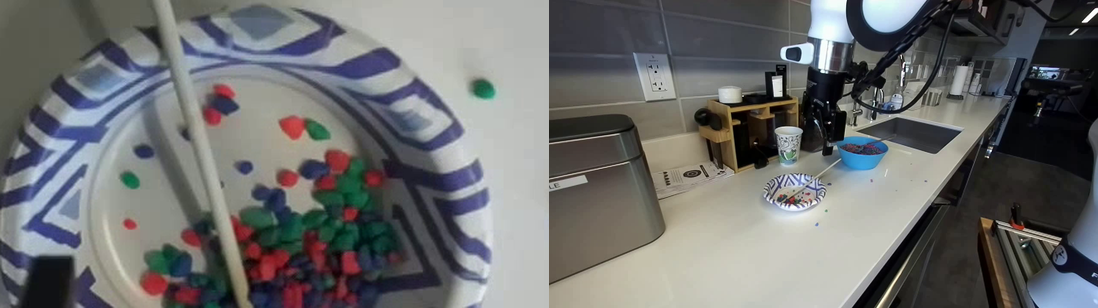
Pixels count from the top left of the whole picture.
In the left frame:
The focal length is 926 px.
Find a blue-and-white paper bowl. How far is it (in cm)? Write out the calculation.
Pixel: (424, 125)
Edge pixels: (2, 290), (487, 185)
Size in the image = √((487 - 2)² + (290 - 185)²) = 496 px
Actual size ≈ 14.9 cm
Depth = focal length · actual size / size in the image = 926 · 14.9 / 496 = 27.8 cm
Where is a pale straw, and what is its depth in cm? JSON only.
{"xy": [169, 42], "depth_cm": 25.4}
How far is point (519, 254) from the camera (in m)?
0.307
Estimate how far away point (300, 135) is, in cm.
30.0
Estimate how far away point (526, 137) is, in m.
0.292
